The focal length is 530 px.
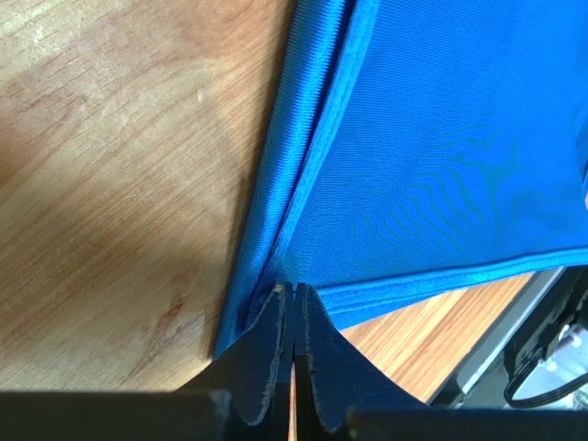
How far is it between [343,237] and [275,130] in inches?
2.03

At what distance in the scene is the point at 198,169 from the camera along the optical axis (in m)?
0.12

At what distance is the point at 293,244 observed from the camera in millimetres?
146

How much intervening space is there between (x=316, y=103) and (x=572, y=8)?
13.9cm

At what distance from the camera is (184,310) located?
0.432ft

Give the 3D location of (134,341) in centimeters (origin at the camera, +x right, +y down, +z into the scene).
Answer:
(-3.8, 2.9, 12.4)

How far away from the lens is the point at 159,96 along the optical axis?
0.10 metres

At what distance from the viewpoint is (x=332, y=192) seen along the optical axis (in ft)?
0.49

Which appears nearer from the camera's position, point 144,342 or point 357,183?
point 144,342

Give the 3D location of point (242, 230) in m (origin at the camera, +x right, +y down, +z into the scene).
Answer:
(-0.013, 0.002, 0.133)

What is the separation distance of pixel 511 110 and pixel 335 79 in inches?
4.26

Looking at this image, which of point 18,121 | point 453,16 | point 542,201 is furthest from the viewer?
point 542,201

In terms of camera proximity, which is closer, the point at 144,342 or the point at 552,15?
the point at 144,342

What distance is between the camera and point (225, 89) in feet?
0.36

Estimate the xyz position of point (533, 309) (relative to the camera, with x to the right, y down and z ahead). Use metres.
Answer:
(0.169, 0.063, 0.368)

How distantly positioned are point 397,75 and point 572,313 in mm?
336

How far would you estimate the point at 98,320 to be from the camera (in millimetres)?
114

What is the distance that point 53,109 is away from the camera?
88mm

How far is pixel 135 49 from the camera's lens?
9.3cm

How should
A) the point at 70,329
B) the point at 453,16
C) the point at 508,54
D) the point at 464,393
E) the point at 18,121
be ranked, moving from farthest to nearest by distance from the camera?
the point at 464,393 → the point at 508,54 → the point at 453,16 → the point at 70,329 → the point at 18,121

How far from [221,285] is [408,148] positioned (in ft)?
0.24
